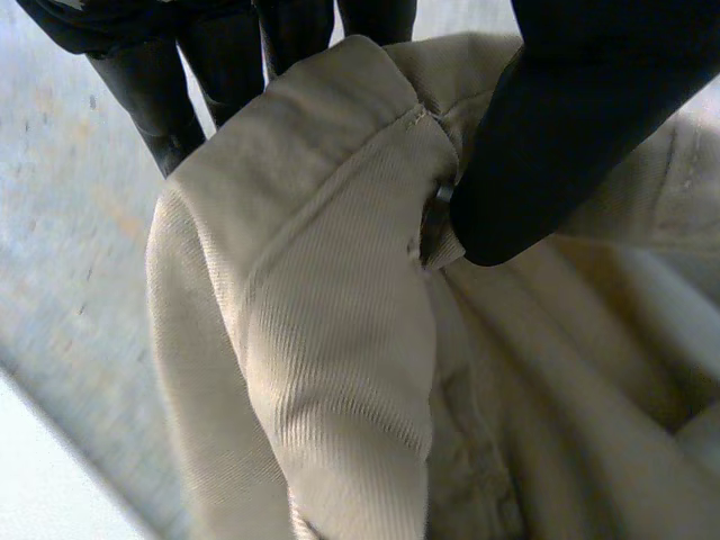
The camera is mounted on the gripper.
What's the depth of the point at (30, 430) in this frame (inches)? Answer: The point at (30, 430) sits about 20.4 in away.
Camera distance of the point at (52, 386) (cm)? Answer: 51.9 cm from the camera.
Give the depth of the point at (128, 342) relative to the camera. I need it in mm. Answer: About 518 mm.
